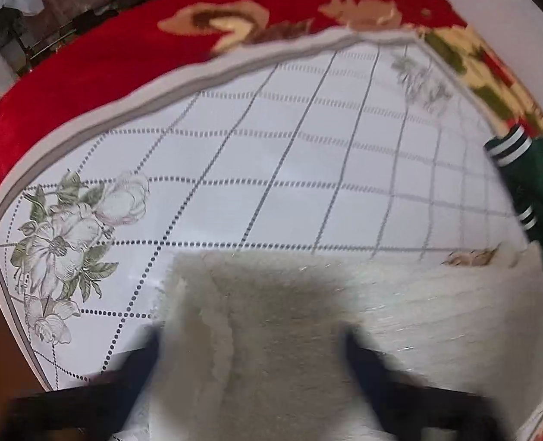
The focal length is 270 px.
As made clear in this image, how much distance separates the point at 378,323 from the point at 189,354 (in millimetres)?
154

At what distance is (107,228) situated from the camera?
187 millimetres

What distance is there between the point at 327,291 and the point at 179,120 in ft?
0.688

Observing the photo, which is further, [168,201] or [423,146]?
[423,146]

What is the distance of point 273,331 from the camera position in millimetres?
178

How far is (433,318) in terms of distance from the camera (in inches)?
8.38

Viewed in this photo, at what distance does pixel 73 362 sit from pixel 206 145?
228 mm

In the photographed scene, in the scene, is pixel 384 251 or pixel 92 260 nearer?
pixel 92 260

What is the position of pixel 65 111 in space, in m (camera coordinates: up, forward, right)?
(0.133, 0.212, -0.226)

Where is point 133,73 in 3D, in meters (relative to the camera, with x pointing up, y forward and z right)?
(0.181, 0.248, -0.156)

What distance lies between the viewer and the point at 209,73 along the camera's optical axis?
267 millimetres

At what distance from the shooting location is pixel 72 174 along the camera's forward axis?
19.4 cm

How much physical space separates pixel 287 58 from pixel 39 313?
0.391 meters

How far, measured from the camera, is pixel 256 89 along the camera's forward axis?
270 millimetres

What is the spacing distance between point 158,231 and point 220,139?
0.341 feet

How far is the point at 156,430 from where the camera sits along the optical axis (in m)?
0.132

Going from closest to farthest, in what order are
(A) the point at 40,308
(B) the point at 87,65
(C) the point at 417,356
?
1. (A) the point at 40,308
2. (C) the point at 417,356
3. (B) the point at 87,65

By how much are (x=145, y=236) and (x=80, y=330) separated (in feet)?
0.317

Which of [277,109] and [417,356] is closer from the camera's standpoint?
[417,356]

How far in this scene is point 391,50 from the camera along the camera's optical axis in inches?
13.90

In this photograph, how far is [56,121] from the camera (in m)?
0.205

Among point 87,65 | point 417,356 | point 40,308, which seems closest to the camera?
point 40,308

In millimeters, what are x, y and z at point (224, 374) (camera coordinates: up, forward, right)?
(-108, 160, -32)
